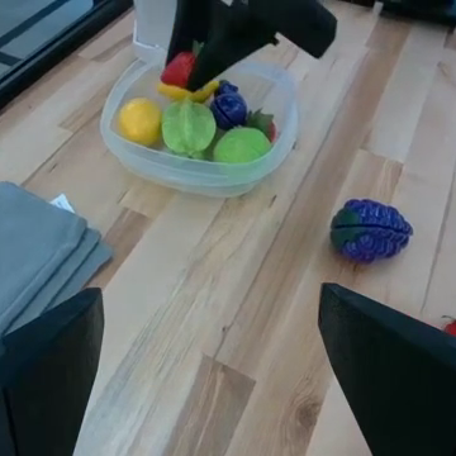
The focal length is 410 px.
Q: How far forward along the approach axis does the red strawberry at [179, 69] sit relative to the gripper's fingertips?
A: 29 centimeters
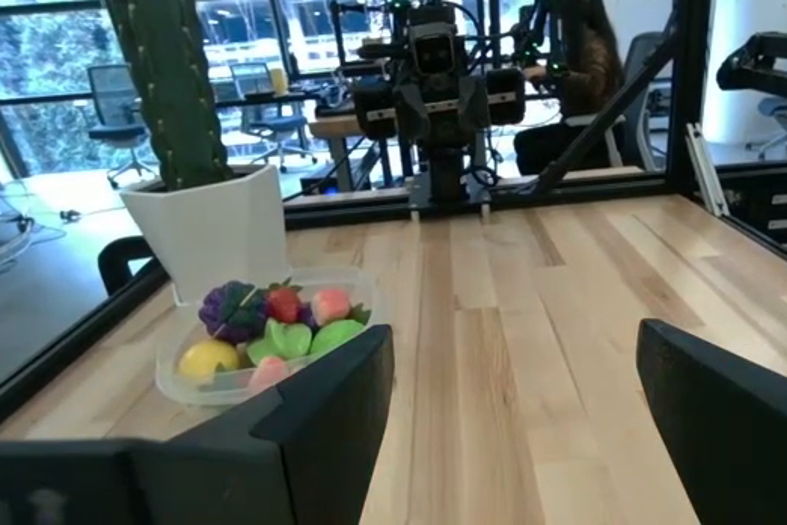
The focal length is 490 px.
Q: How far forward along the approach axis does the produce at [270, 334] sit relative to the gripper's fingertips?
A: 24 centimeters
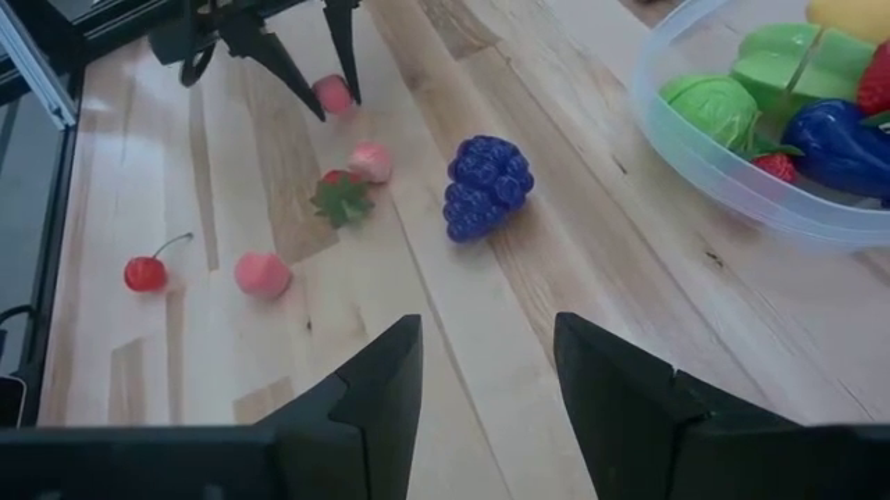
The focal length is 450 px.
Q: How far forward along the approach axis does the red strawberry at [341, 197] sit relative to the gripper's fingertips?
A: 19 centimeters
